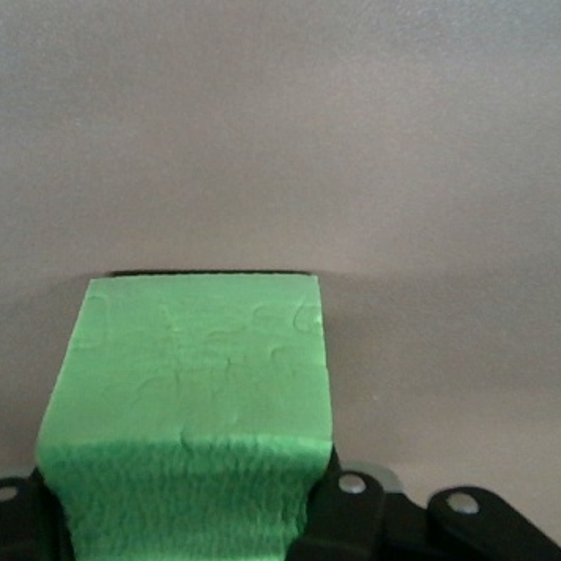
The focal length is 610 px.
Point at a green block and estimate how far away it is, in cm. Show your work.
Pixel: (185, 440)
Edge pixels: (41, 427), (330, 427)
Size in the image = 330 - 41 = 289 px
Physical size ≈ 5.4 cm
Depth = focal length × physical size / size in the image = 610 × 5.4 / 289 = 11.4 cm
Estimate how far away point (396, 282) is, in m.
0.168
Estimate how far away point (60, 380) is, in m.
0.126
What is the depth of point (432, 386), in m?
0.180
